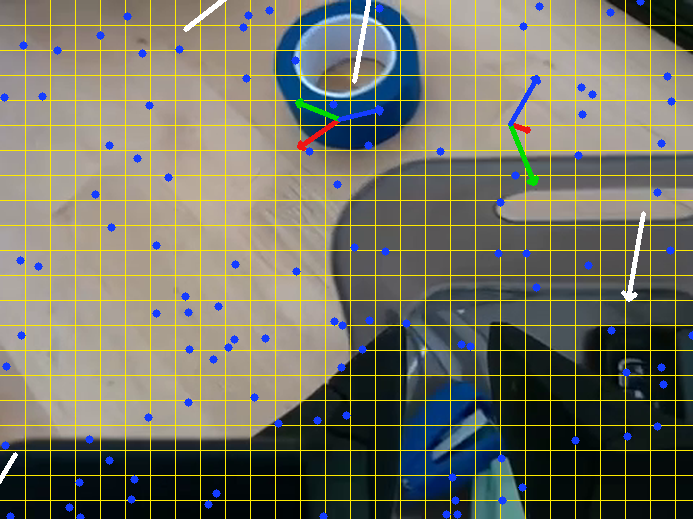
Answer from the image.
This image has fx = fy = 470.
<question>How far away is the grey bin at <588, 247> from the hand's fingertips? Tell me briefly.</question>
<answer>2.4 inches, roughly.</answer>
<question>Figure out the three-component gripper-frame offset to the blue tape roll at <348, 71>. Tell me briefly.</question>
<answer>Shift 1.3 inches to the left, 2.5 inches up and 5.4 inches forward.</answer>
